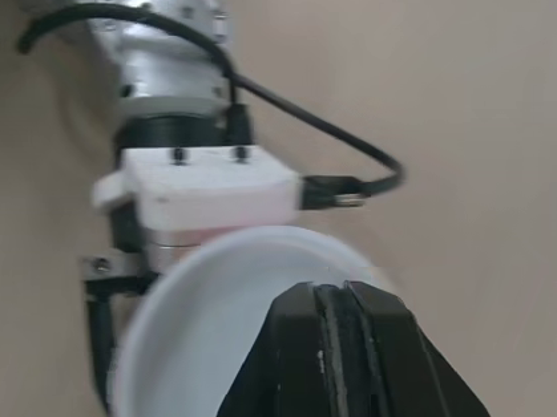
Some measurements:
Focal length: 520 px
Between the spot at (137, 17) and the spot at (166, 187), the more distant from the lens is the spot at (137, 17).
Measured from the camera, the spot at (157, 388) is 10.8 cm away.
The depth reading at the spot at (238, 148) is 18.9 cm.
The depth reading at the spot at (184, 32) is 22.1 cm.
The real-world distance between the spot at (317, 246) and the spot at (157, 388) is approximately 4.6 cm.
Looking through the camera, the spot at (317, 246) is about 11.6 cm away.
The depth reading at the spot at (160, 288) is 10.9 cm.
